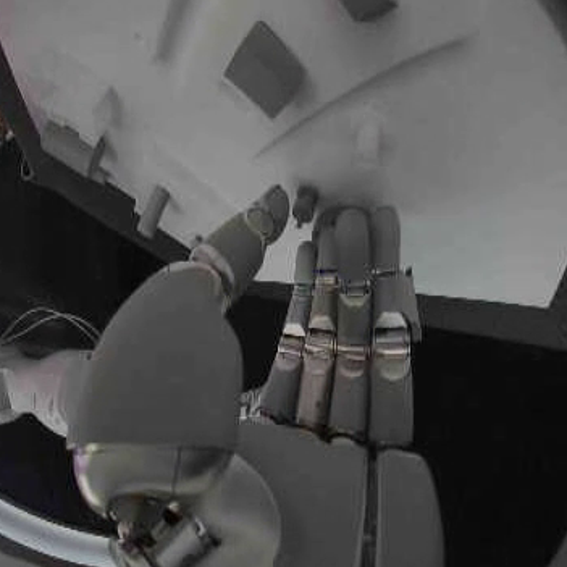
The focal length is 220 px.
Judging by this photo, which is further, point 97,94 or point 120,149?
point 120,149

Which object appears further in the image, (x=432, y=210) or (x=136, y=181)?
(x=136, y=181)

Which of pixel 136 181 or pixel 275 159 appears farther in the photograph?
pixel 136 181

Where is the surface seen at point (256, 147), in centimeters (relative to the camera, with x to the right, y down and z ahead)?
(-1.4, -6.0, 11.3)

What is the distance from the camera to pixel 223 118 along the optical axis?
0.099 meters

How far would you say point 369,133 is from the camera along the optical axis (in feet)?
0.268

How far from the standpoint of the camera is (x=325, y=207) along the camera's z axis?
0.457ft

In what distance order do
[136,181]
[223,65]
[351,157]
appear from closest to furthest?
[223,65], [351,157], [136,181]

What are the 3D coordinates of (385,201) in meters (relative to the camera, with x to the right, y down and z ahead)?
(0.057, -0.037, 0.115)

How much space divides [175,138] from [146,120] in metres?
0.023

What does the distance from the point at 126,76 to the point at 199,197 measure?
0.101 meters

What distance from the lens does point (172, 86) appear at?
0.280ft

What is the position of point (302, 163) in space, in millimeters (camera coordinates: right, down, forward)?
(11, -52, 114)

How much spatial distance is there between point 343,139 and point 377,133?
0.016m

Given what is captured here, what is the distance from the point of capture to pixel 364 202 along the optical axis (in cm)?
12.3

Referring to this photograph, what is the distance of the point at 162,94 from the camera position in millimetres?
91

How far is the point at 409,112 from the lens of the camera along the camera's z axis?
0.226 feet

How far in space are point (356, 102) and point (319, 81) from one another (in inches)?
0.63

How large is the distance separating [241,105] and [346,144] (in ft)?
0.166

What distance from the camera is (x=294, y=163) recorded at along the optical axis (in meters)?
0.116

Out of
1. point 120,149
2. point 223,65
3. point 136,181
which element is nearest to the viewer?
point 223,65

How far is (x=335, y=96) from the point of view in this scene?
0.243 ft

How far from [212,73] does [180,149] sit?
66 mm
